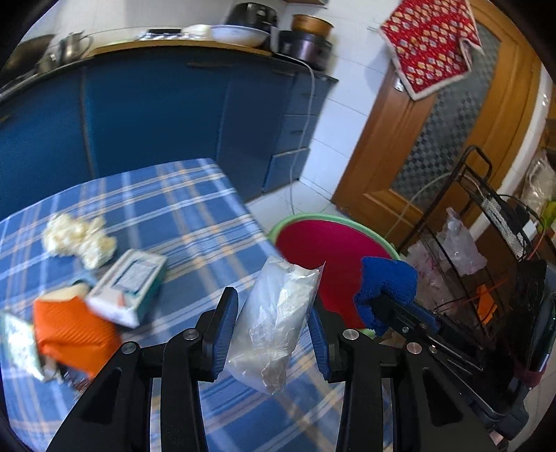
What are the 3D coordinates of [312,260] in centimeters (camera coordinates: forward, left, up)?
(45.9, -8.6, -5.0)

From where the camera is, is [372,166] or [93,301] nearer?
[93,301]

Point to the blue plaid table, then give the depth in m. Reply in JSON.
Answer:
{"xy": [195, 222], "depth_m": 0.275}

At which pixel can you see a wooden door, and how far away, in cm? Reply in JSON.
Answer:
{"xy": [434, 146], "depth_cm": 82.9}

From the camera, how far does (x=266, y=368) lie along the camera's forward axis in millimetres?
93

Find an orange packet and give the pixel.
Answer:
[72,330]

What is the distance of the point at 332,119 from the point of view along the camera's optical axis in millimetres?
1160

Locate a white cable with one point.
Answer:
(308, 115)

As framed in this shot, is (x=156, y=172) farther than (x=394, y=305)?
Yes

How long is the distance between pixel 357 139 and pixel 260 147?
62.0 centimetres

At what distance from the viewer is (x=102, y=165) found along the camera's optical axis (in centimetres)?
42.3

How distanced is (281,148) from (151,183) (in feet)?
3.071

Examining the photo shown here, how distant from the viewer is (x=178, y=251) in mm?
238

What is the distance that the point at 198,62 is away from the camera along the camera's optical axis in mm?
437

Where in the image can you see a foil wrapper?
[17,341]

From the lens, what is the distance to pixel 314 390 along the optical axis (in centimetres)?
16.3

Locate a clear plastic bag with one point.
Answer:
(274,323)

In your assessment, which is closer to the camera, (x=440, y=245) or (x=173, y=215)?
(x=173, y=215)

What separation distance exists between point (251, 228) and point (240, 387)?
20.0 centimetres

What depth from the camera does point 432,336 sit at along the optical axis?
100 millimetres

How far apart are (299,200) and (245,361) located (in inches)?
52.35

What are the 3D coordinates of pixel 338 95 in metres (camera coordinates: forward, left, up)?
(1.044, -0.397, 0.859)

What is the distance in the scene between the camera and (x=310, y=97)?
3.198 feet
